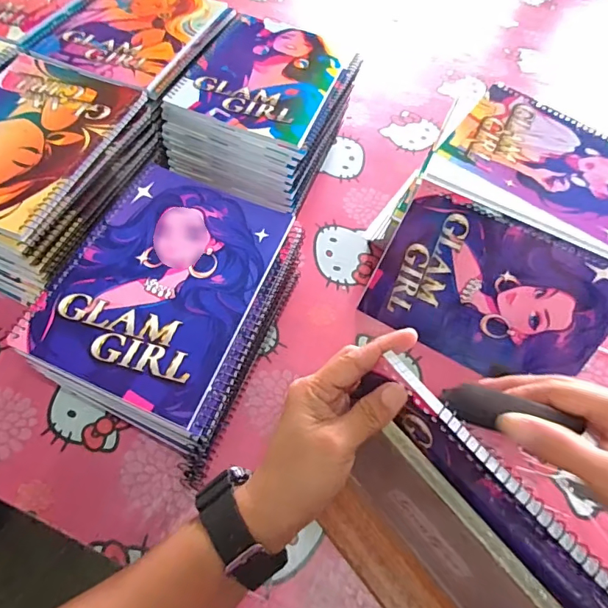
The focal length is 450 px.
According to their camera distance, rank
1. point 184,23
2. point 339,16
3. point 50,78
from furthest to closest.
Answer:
point 339,16 > point 184,23 > point 50,78

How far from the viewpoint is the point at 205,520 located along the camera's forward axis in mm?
284

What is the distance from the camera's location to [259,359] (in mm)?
434

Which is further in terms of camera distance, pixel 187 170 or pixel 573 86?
pixel 573 86

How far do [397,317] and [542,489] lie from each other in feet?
0.60

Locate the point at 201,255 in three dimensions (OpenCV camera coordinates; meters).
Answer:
(-0.086, -0.042, 0.367)

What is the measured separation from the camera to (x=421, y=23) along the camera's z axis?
78.4cm

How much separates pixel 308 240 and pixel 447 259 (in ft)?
0.50

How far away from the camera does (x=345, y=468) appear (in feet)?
0.91

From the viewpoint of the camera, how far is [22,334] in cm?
31.1

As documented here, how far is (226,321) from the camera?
1.114 feet

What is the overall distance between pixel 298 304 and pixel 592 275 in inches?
10.14

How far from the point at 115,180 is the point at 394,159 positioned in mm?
359

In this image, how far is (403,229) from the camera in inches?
17.15

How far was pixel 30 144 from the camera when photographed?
0.37 m

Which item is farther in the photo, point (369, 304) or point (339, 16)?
point (339, 16)

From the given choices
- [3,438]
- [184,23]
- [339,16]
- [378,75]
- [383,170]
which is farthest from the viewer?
[339,16]

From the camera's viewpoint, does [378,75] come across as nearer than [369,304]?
No

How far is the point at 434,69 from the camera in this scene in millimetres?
722

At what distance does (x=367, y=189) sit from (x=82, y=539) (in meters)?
0.46

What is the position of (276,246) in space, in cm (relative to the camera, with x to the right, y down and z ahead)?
(-2.4, -5.0, 37.9)

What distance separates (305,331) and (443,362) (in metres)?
0.14

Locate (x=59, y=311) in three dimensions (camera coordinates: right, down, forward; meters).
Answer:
(-0.182, 0.005, 0.323)
